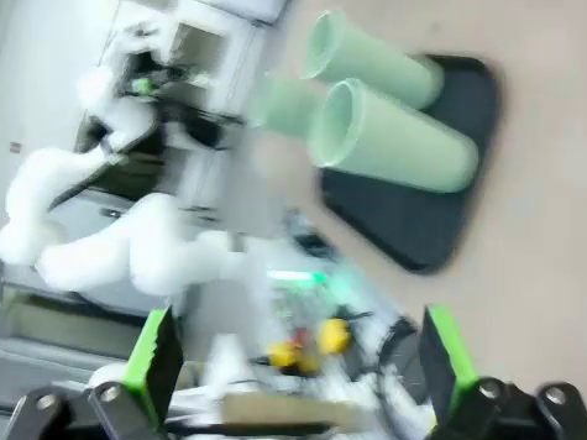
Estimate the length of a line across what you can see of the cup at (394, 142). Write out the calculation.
Real size ≈ 7.6 cm
Edges: (387, 179), (403, 104)
Apparent size = √((403 − 387)² + (179 − 104)²) = 77 px
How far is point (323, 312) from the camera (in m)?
0.95
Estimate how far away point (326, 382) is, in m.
0.87
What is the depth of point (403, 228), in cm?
55.2
